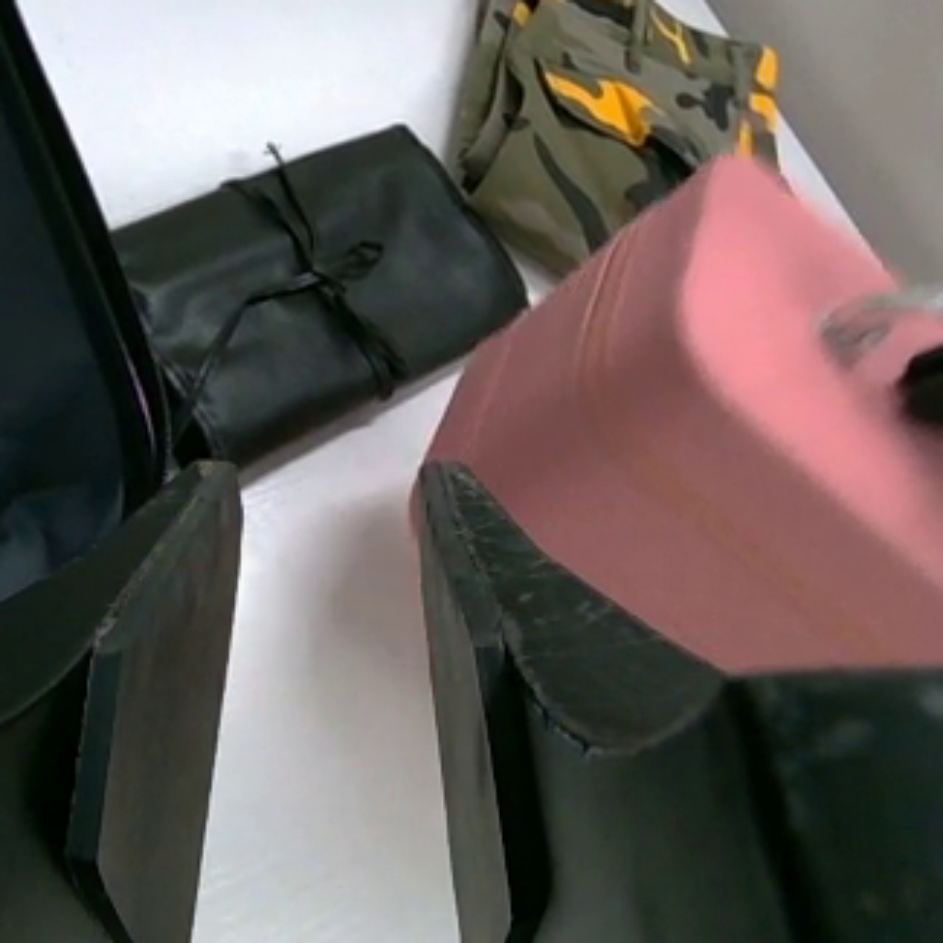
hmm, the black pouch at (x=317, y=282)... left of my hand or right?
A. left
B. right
A. left

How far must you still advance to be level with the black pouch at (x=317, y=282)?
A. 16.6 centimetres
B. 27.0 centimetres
B. 27.0 centimetres

